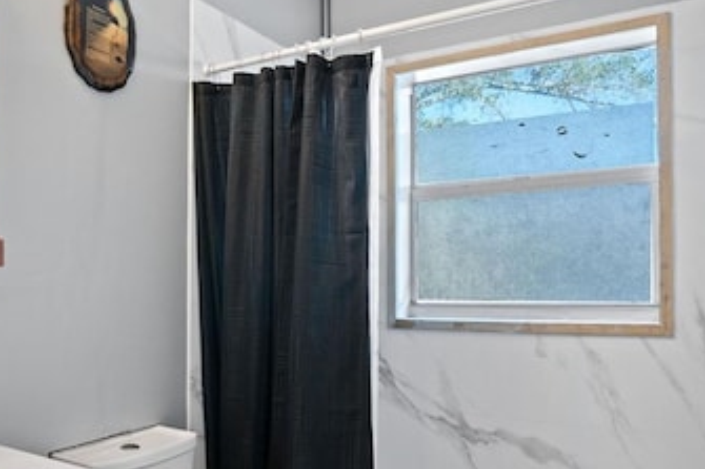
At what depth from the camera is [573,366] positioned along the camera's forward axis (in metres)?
2.20

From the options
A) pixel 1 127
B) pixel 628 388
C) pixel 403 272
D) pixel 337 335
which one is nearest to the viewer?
pixel 1 127

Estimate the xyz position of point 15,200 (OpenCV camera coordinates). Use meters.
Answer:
(-0.77, -0.08, 1.42)

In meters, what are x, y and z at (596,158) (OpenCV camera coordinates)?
(0.81, -0.25, 2.32)

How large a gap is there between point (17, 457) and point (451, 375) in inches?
61.5

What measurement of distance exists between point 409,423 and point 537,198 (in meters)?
0.93

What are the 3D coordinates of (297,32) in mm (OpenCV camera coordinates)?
(-223, -782, 2594)

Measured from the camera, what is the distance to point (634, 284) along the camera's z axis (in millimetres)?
2241

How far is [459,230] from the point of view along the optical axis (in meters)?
2.51

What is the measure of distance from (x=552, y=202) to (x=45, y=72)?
5.52ft

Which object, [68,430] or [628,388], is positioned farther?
[628,388]

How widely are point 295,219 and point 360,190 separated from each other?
0.20m

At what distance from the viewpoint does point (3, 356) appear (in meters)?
1.36

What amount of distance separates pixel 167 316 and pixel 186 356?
0.46 feet

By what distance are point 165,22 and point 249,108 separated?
36 cm

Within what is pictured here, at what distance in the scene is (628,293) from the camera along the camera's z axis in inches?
88.4

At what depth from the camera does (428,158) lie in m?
2.59

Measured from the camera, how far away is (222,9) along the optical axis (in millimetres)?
2146

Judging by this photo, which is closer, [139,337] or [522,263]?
[139,337]

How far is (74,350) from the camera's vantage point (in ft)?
5.08

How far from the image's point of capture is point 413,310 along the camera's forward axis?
2.54 m

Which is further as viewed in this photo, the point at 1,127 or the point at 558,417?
the point at 558,417

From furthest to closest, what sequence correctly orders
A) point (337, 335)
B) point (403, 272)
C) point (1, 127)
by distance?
point (403, 272)
point (337, 335)
point (1, 127)
